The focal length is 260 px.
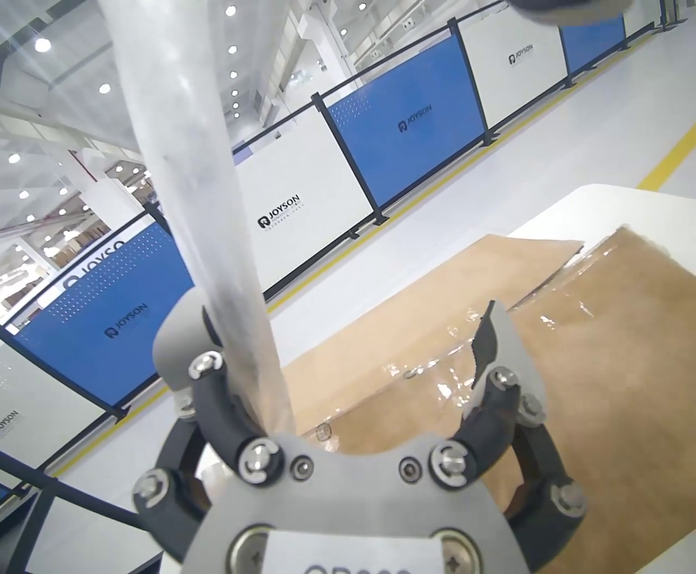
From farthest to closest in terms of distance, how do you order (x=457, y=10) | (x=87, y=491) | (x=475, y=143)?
(x=457, y=10), (x=475, y=143), (x=87, y=491)

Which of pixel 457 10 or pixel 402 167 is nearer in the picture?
pixel 402 167

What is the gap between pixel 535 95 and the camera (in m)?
2.562

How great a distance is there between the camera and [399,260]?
6.058 ft

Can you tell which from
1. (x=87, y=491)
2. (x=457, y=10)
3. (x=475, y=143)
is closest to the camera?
(x=87, y=491)

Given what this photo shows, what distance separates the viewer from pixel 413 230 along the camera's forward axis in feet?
6.745

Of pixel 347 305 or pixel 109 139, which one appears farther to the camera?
pixel 109 139

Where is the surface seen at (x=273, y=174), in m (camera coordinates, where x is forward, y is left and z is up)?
(2.065, 0.646, 0.909)

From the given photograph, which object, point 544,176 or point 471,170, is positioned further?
point 471,170

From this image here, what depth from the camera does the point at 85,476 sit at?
1744 millimetres

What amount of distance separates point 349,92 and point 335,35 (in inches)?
120.41

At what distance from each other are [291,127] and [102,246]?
5.432ft

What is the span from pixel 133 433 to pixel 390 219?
2.730 meters

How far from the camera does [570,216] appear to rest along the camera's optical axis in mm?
450

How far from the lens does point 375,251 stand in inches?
83.37

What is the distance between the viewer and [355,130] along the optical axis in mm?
2166

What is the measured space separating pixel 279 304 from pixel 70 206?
3479 millimetres

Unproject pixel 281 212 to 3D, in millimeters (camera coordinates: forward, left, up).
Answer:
(2188, 610, 635)

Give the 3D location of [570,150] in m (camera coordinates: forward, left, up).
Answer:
(1.766, -1.554, 0.986)

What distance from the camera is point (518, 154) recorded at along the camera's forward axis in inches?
82.89

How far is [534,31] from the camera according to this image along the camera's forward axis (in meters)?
2.293

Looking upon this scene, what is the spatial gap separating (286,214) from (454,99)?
6.130 ft

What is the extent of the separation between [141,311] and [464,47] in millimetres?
3551
